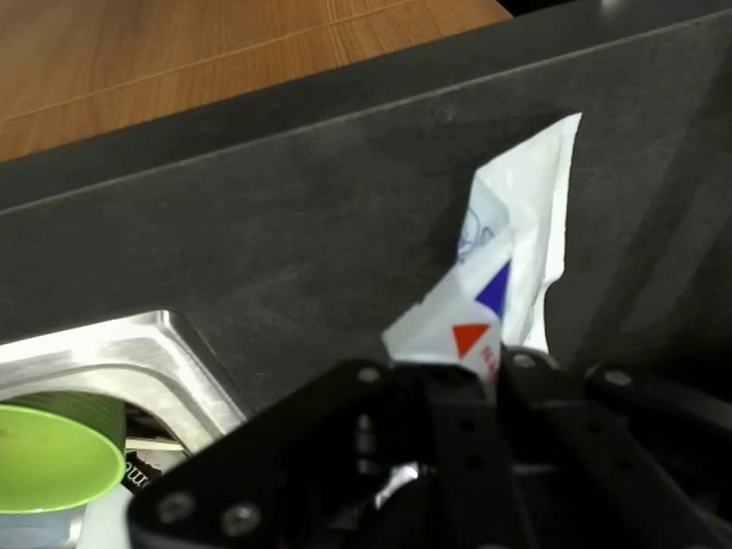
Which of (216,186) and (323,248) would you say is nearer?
(216,186)

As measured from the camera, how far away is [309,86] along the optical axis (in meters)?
0.196

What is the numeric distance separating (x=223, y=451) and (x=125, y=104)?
25.8 cm

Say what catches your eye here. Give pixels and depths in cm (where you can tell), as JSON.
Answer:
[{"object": "counter", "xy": [292, 228], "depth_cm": 21.5}, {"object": "packet", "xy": [528, 213]}]

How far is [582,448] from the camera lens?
0.299ft

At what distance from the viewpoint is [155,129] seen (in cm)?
19.8

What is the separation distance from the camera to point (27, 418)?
0.374 meters

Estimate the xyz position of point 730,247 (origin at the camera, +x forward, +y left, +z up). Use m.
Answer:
(0.260, -0.167, 0.012)

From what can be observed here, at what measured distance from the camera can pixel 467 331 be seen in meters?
0.135

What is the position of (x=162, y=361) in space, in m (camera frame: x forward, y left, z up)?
(0.244, 0.090, -0.038)

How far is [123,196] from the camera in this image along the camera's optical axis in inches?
7.61

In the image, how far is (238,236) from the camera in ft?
0.699

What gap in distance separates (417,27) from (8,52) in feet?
1.010

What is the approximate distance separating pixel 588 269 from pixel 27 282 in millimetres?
235

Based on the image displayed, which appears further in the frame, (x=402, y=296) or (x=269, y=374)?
(x=269, y=374)

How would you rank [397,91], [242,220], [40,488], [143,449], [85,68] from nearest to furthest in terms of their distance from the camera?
1. [397,91]
2. [242,220]
3. [85,68]
4. [40,488]
5. [143,449]

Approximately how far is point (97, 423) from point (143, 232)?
20.4 centimetres

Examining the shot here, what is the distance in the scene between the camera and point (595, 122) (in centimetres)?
20.3
